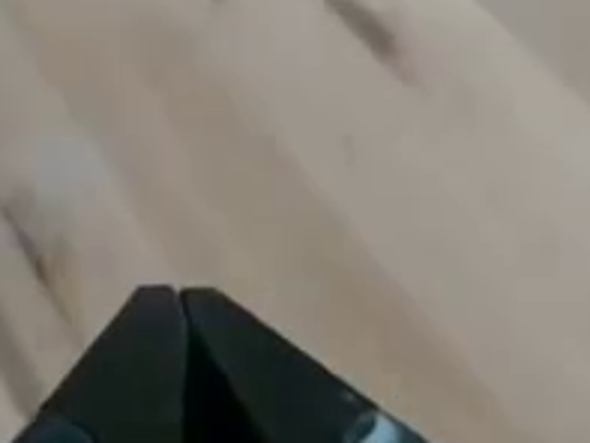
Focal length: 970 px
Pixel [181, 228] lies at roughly 215 millimetres from the camera.
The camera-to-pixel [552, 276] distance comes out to 236 millimetres.
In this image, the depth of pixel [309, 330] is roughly 209 millimetres.
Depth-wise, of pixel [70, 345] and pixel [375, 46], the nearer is pixel [70, 345].
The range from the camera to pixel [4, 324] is 188 millimetres.
